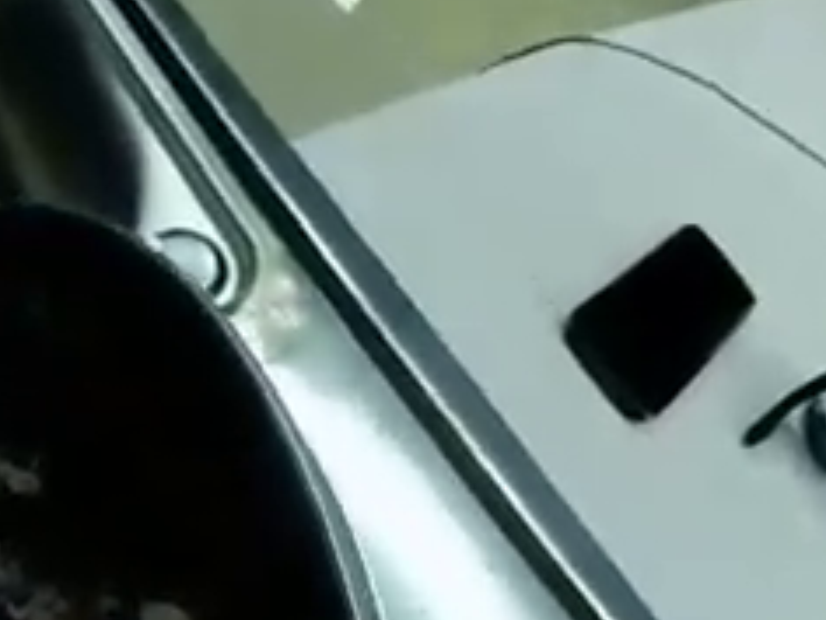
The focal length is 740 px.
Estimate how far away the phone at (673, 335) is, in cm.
45.7
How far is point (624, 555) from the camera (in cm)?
35.5
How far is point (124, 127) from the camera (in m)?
0.33
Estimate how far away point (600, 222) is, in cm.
47.0
